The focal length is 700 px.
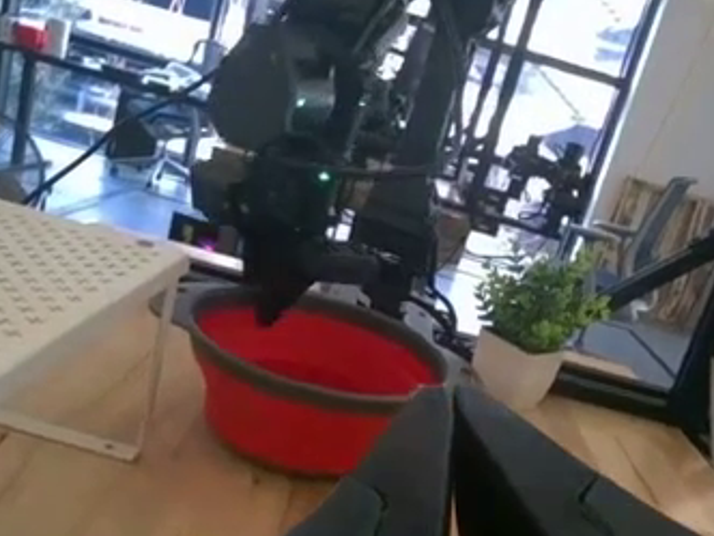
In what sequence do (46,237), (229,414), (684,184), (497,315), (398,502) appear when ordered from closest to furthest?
1. (398,502)
2. (46,237)
3. (229,414)
4. (497,315)
5. (684,184)

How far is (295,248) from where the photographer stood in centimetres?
52.1

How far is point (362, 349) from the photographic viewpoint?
1.996 ft

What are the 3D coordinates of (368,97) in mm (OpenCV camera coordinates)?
(9, -126, 526)

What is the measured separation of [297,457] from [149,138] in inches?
150.14

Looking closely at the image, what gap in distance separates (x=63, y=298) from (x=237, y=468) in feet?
0.662

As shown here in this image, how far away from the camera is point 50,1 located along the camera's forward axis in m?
4.025

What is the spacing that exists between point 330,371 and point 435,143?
0.261 meters

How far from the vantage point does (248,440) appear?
1.535ft

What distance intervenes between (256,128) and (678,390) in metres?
0.578

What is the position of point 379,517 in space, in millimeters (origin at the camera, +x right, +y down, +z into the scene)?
(2, 23, 63)

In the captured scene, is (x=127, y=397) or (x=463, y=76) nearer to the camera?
(x=127, y=397)

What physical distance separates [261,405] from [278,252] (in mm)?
129

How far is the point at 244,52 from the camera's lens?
1.464 feet

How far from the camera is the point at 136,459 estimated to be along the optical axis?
44.8cm

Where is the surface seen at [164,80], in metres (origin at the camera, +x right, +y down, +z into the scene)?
(-1.081, -1.052, 4.032)

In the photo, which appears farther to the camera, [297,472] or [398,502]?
[297,472]

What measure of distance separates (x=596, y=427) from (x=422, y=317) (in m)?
0.222

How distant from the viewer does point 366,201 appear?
72.5 cm

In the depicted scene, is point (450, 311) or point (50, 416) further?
point (450, 311)

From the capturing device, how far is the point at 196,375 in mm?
586

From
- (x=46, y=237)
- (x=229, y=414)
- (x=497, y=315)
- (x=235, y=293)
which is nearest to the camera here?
(x=46, y=237)

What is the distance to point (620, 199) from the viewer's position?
4074 millimetres
